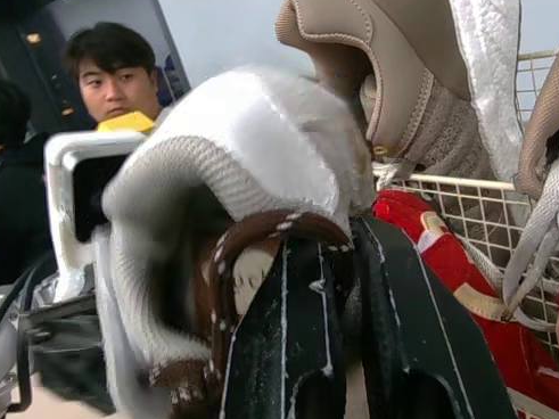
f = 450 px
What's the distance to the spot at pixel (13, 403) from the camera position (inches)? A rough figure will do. Roughly 10 in.
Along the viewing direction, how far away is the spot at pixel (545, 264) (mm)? It's 162 mm away.
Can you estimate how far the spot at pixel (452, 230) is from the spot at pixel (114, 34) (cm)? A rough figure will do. It's about 87 cm.
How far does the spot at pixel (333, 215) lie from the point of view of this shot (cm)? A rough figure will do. Its depth is about 8 cm.
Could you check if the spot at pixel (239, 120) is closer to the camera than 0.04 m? no
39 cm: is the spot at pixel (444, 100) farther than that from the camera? no
